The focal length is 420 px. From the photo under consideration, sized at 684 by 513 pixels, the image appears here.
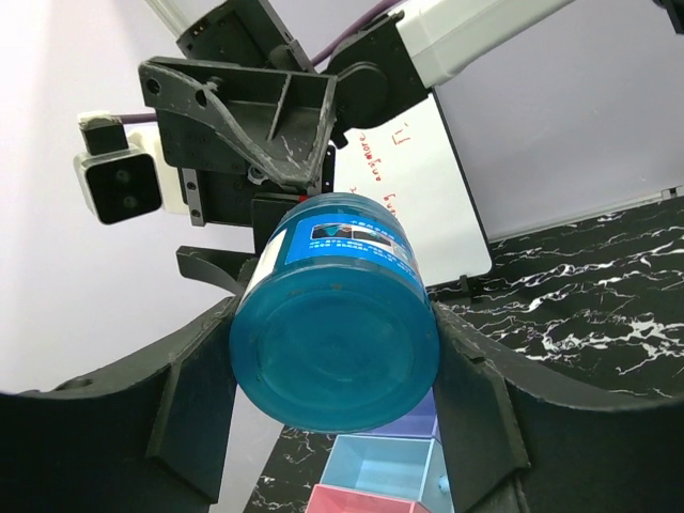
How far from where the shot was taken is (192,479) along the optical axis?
103 mm

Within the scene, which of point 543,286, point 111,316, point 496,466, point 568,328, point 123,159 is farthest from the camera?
point 543,286

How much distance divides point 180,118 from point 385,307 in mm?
181

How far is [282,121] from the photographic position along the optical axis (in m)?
0.199

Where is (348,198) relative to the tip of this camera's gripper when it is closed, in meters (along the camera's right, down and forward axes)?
(0.004, -0.045, 0.023)

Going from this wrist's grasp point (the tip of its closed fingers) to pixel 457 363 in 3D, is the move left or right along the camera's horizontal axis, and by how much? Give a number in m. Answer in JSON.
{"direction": "right", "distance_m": 0.035}

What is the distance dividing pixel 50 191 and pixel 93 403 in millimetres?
668

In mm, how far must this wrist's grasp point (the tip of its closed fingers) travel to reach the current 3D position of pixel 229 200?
158

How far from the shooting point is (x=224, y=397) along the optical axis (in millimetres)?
128

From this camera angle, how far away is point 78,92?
2.131 ft

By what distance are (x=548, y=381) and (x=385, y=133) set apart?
0.750m

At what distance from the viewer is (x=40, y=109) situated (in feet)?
1.983

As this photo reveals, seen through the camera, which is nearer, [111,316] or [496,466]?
[496,466]

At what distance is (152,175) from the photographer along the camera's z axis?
27.4 centimetres

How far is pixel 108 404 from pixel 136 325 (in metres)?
0.658

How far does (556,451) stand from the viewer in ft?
0.219

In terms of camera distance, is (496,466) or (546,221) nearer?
(496,466)

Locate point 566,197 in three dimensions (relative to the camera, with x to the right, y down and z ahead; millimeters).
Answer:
(430, -122, 796)

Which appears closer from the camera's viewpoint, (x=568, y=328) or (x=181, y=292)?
(x=568, y=328)

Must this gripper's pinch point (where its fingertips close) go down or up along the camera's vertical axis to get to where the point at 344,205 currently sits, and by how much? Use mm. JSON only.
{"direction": "up", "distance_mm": 40}

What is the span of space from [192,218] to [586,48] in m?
0.651

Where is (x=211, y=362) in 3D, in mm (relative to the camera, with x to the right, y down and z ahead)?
(-37, 28, 115)

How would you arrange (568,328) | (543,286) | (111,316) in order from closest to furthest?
(568,328) → (111,316) → (543,286)

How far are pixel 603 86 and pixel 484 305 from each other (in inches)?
15.56

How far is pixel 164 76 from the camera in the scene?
0.681 ft

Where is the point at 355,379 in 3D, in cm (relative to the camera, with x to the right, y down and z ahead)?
(0.4, 3.6, 12.6)

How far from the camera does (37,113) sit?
1.972ft
